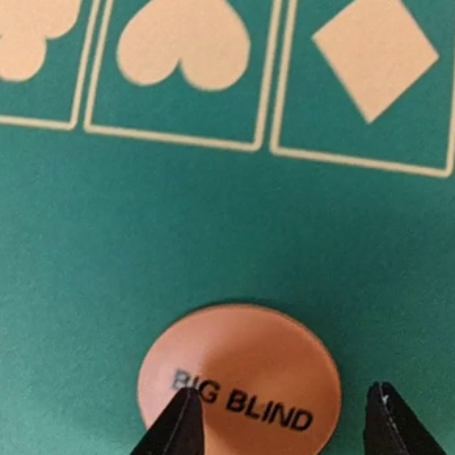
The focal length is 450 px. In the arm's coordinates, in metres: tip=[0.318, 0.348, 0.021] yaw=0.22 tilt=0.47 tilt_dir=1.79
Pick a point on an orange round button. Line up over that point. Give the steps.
Orange round button: pixel (262, 374)
Where the gripper would land: (285, 401)
Error right in the picture: about -0.006 m
Error up in the picture: about 0.007 m
Picture right, in the arm's axes = (cos(yaw), sin(yaw)) = (cos(0.22), sin(0.22)) = (0.976, 0.218)
Picture up, in the arm's axes = (-sin(yaw), cos(yaw)) = (-0.218, 0.976)
Move = error right * picture right + error up * picture up = -0.006 * (0.976, 0.218) + 0.007 * (-0.218, 0.976) = (-0.007, 0.006) m
New position = tip + move = (0.318, 0.348) + (-0.007, 0.006) = (0.311, 0.354) m
Distance to move = sqrt((-0.007)^2 + 0.006^2) = 0.009 m
Lined up before moving (within 0.02 m)? 0.009 < 0.02, so yes
